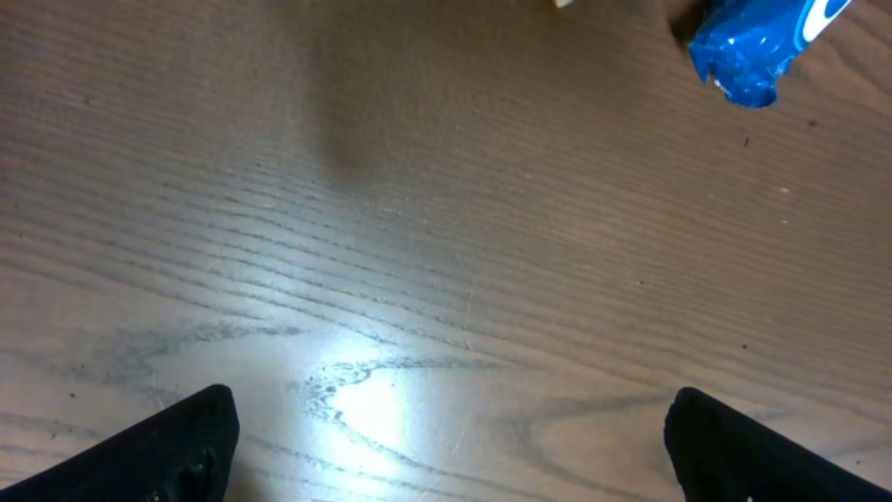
Find how much the blue biscuit packet is above or below the end effector axis, per the wrist camera.
1. down by 7.2 cm
2. up by 7.2 cm
Answer: 2
I need to center on the blue biscuit packet. Shift left or right?
1. left
2. right
Answer: 2
Along the line the hand is pointing, how far ahead of the fingertips does the blue biscuit packet lie?
1. 13.3 cm
2. 24.8 cm
3. 46.2 cm
Answer: 1
